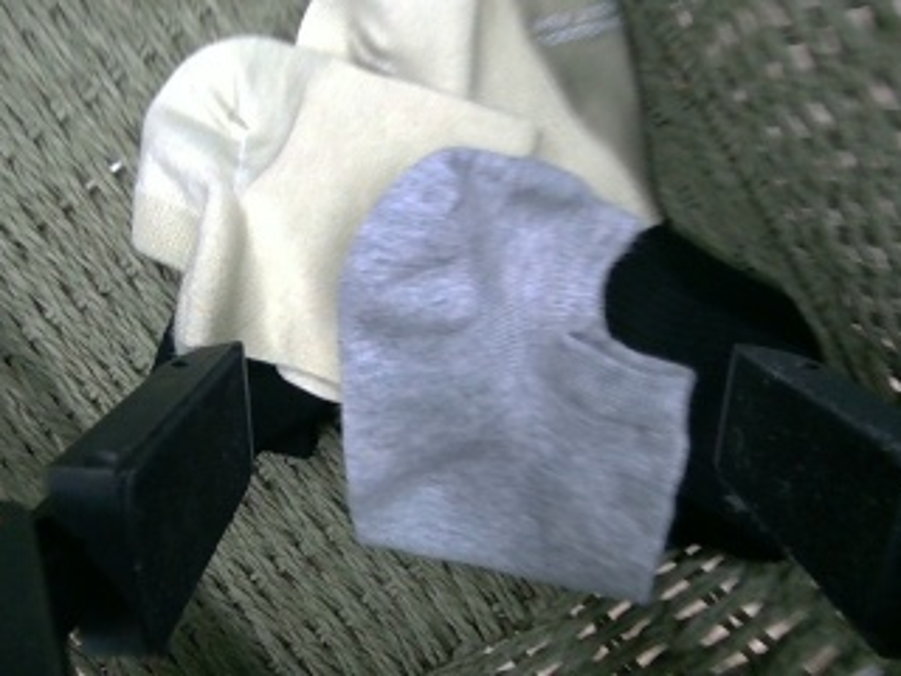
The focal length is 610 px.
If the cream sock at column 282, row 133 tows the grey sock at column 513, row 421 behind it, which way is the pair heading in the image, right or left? Left.
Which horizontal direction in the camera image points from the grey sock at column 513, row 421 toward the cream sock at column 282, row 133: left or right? Left.
